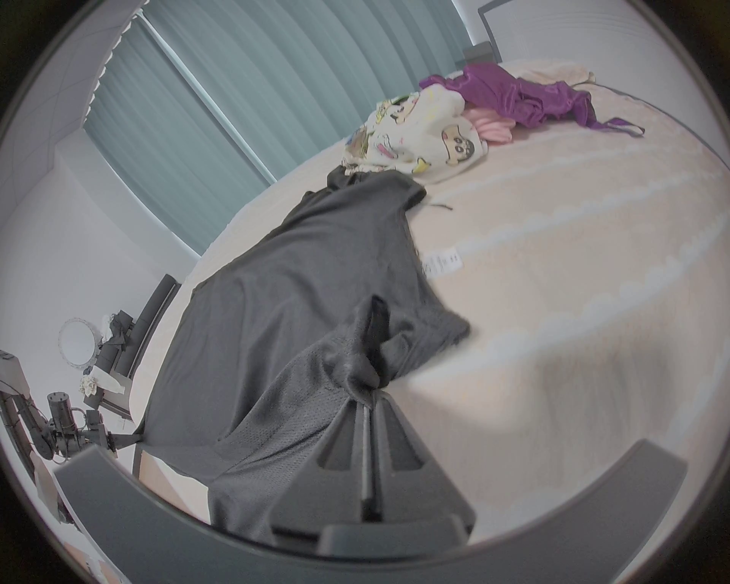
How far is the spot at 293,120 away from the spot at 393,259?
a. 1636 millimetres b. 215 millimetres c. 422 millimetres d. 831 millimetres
a
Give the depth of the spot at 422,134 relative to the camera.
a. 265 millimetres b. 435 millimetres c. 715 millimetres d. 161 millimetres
d
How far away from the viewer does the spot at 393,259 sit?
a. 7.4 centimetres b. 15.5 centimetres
b
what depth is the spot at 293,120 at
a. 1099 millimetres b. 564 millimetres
a
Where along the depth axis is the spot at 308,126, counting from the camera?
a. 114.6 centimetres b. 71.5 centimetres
a
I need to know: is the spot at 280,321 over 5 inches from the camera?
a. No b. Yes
b
